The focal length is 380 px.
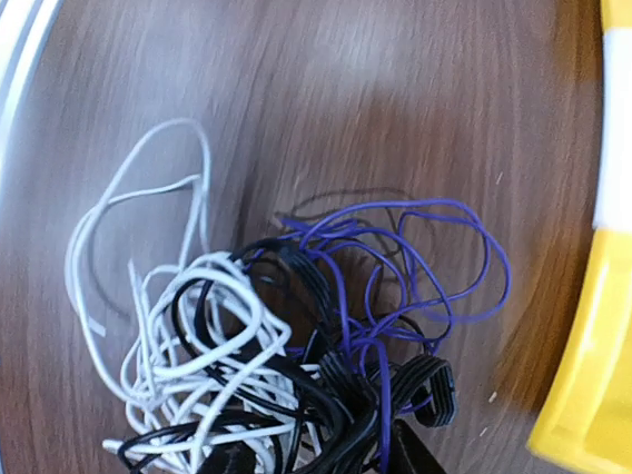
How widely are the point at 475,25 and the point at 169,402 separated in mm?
240

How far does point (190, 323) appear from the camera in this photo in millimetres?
142

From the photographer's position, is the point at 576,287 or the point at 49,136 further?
the point at 576,287

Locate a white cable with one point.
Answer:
(206,265)

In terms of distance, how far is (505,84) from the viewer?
0.570 feet

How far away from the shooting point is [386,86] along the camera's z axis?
0.543 ft

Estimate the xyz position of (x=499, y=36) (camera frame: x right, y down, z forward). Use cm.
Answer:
(10.2, -11.2, 17.3)

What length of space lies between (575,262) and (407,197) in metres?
0.114

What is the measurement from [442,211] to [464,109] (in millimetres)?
54

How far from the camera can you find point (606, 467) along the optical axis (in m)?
0.122

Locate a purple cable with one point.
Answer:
(442, 207)

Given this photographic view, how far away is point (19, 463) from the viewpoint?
0.145 meters

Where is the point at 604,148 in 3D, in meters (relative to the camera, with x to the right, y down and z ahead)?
(0.152, -0.047, 0.155)

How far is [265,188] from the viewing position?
0.160 meters

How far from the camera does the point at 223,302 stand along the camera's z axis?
0.464ft

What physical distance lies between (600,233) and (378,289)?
0.117 meters

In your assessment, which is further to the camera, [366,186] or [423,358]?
[366,186]

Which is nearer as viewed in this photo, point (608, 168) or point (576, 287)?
point (608, 168)

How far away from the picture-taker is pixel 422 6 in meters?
0.167
